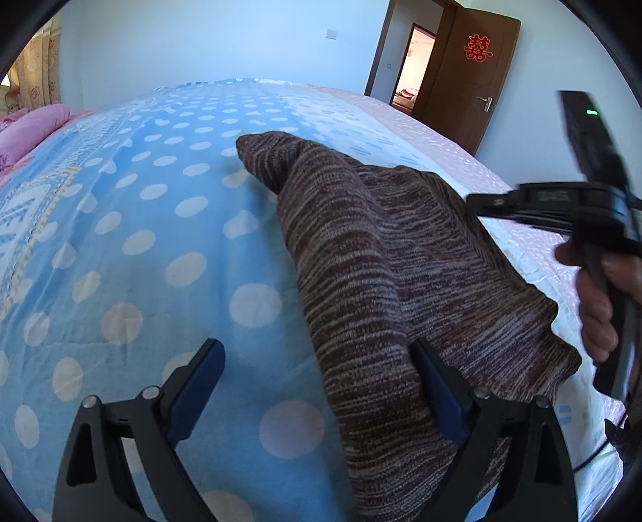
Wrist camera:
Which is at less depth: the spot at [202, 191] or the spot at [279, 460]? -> the spot at [279, 460]
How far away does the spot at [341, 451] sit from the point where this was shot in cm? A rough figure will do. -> 9cm
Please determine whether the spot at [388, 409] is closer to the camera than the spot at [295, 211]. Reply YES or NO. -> YES
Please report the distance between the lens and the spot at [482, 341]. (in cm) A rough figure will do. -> 12cm
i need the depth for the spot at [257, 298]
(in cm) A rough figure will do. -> 14cm
